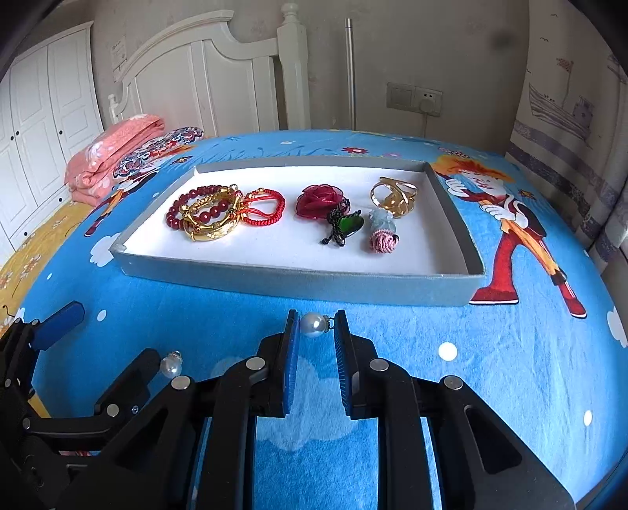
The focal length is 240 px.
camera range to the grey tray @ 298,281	13.9 centimeters.
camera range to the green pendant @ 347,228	19.0 centimeters.
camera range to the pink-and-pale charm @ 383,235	16.7 centimeters.
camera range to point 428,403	6.2 centimeters.
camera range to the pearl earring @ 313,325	12.2 centimeters.
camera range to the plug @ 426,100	56.8 centimeters.
